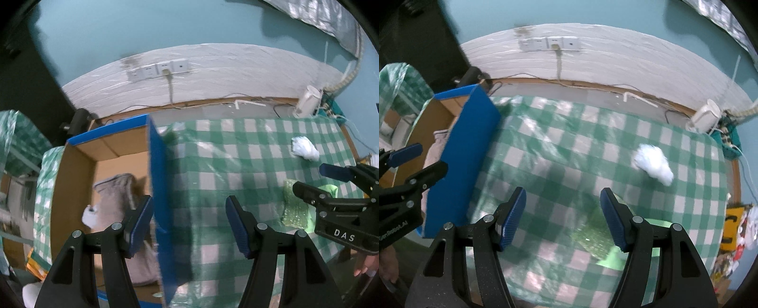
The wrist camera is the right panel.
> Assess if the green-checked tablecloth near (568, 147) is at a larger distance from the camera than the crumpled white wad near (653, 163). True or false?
True.
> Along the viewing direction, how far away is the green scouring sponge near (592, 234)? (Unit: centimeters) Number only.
22.2
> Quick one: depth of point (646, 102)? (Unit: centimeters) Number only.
75.7
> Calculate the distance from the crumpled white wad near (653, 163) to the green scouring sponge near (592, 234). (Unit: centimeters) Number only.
16.4
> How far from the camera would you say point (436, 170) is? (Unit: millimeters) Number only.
102
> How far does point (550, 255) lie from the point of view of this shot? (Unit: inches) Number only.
8.1
